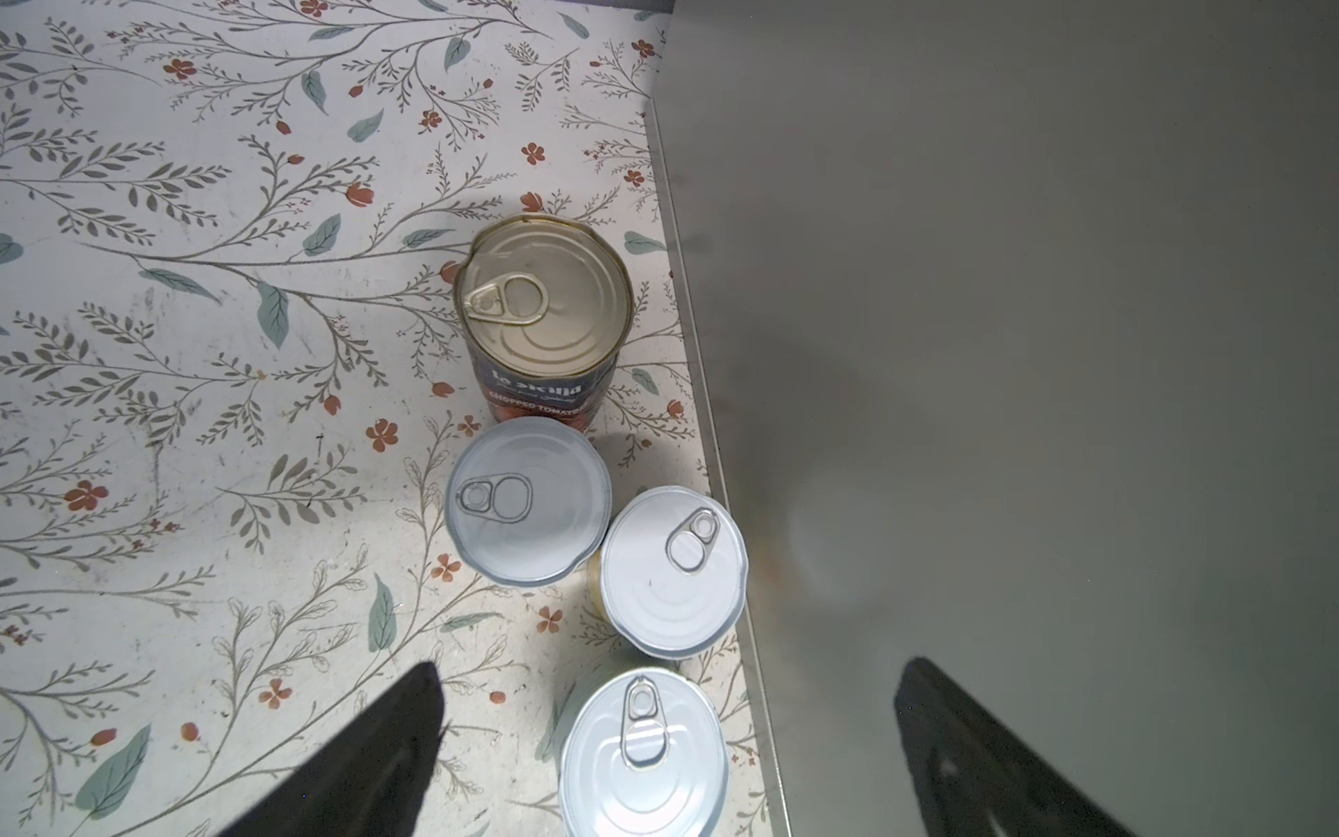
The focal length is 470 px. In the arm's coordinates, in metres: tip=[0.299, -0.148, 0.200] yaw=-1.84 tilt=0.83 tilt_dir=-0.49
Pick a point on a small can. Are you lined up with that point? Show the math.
Small can: pixel (640, 755)
Where the gripper would land if it went straight down: (586, 630)
Error right in the picture ≈ 0.020 m
Error up in the picture ≈ -0.044 m
Picture right, in the arm's axes = (cos(yaw), sin(yaw)) = (cos(-1.84), sin(-1.84)) = (-0.266, -0.964)
Picture up, in the arm's axes = (-sin(yaw), cos(yaw)) = (0.964, -0.266)
Move = error right * picture right + error up * picture up = 0.020 * (-0.266, -0.964) + (-0.044) * (0.964, -0.266) = (-0.048, -0.008) m
New position = tip + move = (0.299, -0.148) + (-0.048, -0.008) = (0.251, -0.156) m
Distance to move = sqrt((-0.048)^2 + (-0.008)^2) = 0.049 m
Lined up (within 0.02 m)? 0.049 >= 0.02, so no
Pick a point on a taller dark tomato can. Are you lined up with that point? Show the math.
Taller dark tomato can: pixel (545, 312)
Where the gripper would land if it went straight down: (586, 630)
Error right in the picture ≈ -0.034 m
Error up in the picture ≈ 0.122 m
Picture right, in the arm's axes = (cos(yaw), sin(yaw)) = (cos(-1.84), sin(-1.84)) = (-0.266, -0.964)
Picture up, in the arm's axes = (-sin(yaw), cos(yaw)) = (0.964, -0.266)
Move = error right * picture right + error up * picture up = -0.034 * (-0.266, -0.964) + 0.122 * (0.964, -0.266) = (0.127, 0.000) m
New position = tip + move = (0.299, -0.148) + (0.127, 0.000) = (0.426, -0.148) m
Distance to move = sqrt(0.127^2 + 0.000^2) = 0.127 m
Lined up (within 0.02 m)? 0.127 >= 0.02, so no
